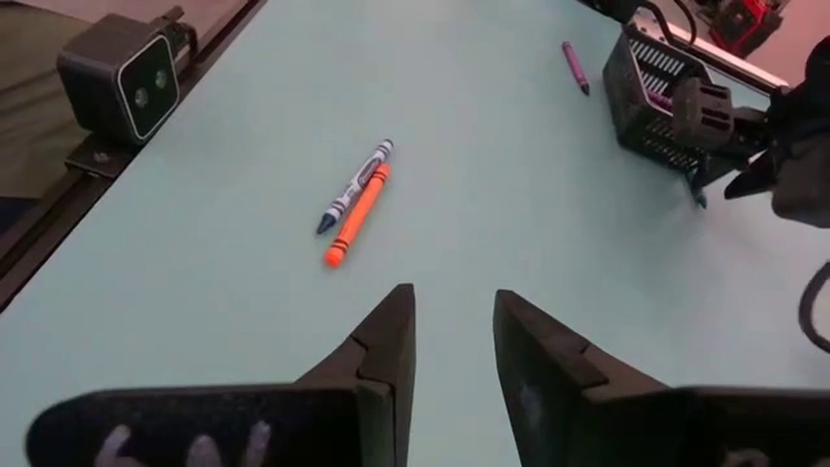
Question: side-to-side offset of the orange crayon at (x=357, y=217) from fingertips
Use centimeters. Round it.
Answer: left 5 cm

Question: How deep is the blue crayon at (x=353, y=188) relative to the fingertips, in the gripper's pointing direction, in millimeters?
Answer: 154 mm

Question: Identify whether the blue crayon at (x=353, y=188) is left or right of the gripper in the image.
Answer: left

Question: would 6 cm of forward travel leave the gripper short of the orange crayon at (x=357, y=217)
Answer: yes

